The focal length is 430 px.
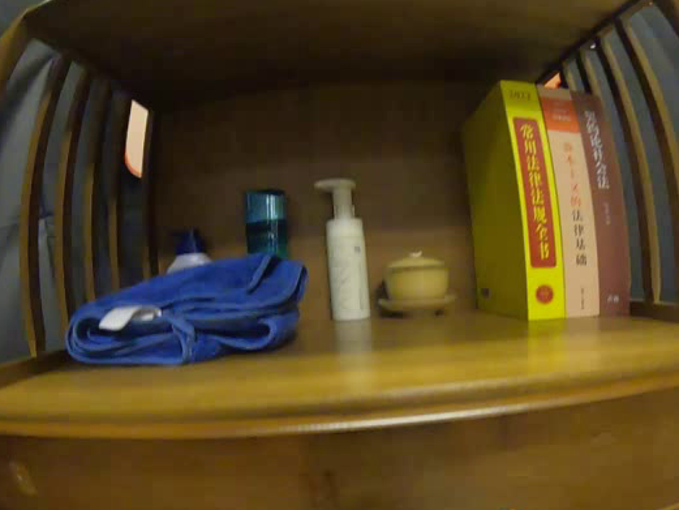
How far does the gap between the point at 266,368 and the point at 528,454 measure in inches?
6.21

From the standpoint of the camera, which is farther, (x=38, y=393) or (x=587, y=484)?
(x=38, y=393)

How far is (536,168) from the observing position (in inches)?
14.72

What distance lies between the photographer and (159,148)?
567 mm

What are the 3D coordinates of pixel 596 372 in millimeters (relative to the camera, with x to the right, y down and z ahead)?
(122, 58, 170)

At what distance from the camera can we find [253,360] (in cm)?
27.5

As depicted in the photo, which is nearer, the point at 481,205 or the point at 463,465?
the point at 463,465

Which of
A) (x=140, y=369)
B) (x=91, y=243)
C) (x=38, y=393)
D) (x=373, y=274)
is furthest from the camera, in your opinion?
(x=373, y=274)

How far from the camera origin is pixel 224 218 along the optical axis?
552 mm

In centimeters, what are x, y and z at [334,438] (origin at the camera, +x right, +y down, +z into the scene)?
(-0.4, 8.8, 16.5)

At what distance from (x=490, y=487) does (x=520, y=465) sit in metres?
0.019

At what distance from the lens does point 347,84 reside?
0.570 meters

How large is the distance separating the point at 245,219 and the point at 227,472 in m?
0.388

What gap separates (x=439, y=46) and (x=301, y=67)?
0.175 meters

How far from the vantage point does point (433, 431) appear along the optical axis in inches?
6.42

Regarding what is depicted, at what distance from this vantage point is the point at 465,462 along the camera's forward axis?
0.160 metres

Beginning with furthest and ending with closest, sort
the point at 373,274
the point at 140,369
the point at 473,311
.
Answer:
the point at 373,274 → the point at 473,311 → the point at 140,369

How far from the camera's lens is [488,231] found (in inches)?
18.50

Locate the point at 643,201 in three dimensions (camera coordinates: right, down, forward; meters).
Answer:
(0.283, -0.080, 0.337)

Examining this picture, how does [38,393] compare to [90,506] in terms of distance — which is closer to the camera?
[90,506]

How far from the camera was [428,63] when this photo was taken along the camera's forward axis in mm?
518

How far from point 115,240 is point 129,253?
0.046 metres

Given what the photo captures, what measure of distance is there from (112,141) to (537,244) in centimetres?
48.0
